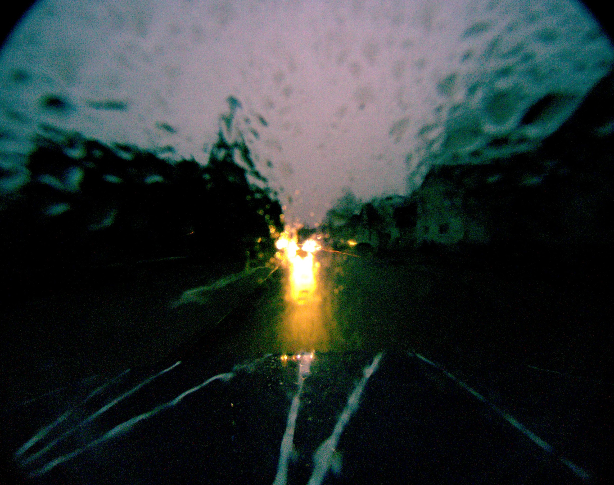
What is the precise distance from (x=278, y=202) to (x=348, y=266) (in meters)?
10.9

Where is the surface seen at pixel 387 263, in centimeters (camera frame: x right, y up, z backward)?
(614, -144, -1675)

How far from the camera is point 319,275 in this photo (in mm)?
10922

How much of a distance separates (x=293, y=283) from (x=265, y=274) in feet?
8.54

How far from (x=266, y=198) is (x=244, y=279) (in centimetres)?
1403

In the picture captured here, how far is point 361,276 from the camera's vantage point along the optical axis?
10939mm

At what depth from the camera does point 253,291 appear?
293 inches

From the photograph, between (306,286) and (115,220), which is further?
(115,220)

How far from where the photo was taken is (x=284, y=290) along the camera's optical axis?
7571mm

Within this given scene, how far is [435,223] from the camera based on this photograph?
81.3 ft

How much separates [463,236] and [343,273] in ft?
50.7

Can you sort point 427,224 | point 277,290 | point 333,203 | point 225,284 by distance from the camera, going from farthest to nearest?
point 333,203 > point 427,224 > point 225,284 > point 277,290

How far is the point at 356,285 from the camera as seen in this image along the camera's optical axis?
27.5 ft

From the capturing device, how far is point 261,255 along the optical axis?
20.4 meters

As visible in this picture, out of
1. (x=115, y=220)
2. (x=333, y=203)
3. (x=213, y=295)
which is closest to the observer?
(x=213, y=295)

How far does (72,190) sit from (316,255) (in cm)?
2174

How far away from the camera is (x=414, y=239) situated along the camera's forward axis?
33.4m

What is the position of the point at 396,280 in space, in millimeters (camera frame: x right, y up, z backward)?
(3942, -1611, -9627)

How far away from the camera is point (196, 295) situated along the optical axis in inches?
259

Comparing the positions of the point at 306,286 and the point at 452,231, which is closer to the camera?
the point at 306,286

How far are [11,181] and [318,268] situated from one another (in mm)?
18396

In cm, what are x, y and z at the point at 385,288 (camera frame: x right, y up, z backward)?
(286, -161, -801)

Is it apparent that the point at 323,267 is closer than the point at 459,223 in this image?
Yes
